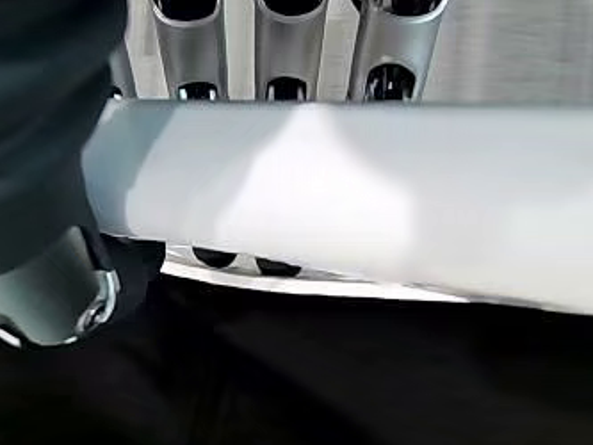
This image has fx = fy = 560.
Taking depth into account, the spot at 538,209 and the spot at 64,310 are 7.9 cm apart.
Taking depth into account, the spot at 552,6 and the spot at 13,162 are 64.7 cm apart.
Taking depth into account, the spot at 552,77 and the spot at 59,153 are 62.3 cm apart.
